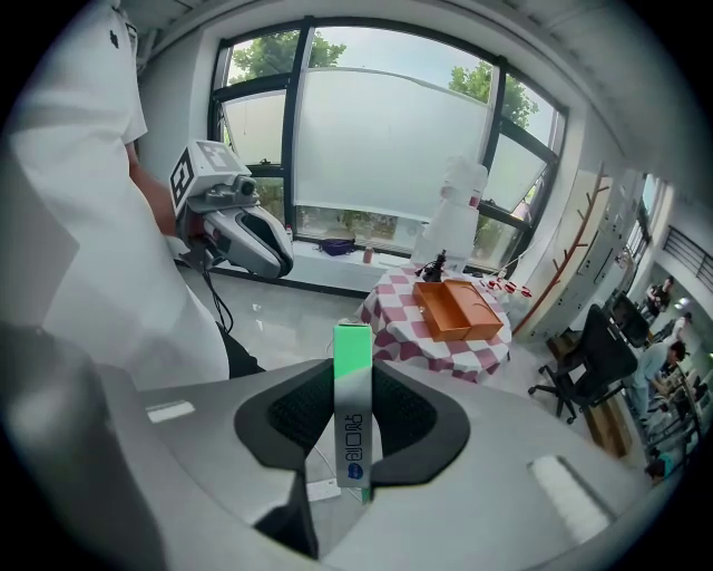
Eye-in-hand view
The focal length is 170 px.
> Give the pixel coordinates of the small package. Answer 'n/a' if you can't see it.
352,390
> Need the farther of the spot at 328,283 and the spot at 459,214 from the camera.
the spot at 328,283
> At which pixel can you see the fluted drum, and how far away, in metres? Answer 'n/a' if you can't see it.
n/a
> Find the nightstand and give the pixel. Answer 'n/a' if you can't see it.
n/a
